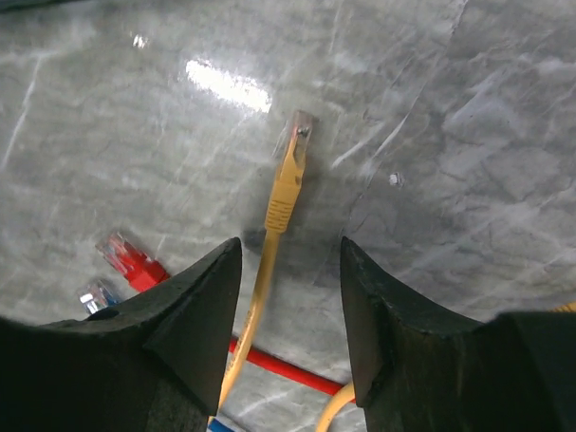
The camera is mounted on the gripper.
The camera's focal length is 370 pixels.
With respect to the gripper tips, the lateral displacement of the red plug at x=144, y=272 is 6.4 cm left.
